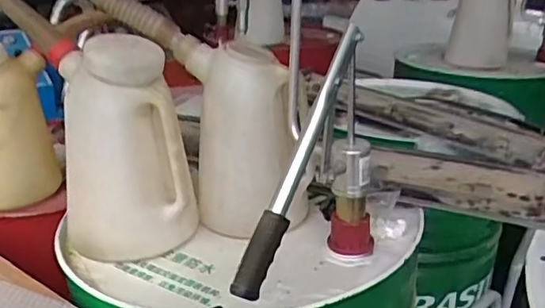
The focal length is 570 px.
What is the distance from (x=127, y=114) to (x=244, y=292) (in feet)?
0.98

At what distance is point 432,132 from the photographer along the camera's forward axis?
1.28 metres

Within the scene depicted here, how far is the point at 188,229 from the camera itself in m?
0.84

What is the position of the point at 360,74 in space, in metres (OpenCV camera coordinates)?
(0.371, -0.334, 2.400)

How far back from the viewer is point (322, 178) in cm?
74.8

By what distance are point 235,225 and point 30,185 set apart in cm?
46.8

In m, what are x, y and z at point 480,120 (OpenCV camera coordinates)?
(0.501, -0.081, 1.378)

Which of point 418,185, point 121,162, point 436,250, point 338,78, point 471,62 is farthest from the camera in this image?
point 471,62

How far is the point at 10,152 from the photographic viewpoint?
1.07 m

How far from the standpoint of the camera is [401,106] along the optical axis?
4.752 ft

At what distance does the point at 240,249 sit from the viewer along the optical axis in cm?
84.3

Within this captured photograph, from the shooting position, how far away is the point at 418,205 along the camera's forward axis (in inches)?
35.49

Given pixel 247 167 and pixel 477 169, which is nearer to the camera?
pixel 247 167

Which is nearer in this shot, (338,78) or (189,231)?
(338,78)

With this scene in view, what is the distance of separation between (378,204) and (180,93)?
93.7 cm

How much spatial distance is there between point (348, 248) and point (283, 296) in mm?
119

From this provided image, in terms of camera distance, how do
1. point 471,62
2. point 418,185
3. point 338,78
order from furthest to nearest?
point 471,62 > point 418,185 > point 338,78

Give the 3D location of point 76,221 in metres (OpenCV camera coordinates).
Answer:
(-0.282, 0.098, 0.824)

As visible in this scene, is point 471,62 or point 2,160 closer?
point 2,160

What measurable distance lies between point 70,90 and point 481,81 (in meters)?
1.40

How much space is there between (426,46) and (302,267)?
1.83 m

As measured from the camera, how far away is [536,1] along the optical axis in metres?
2.43

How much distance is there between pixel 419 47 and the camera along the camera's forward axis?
2278 millimetres
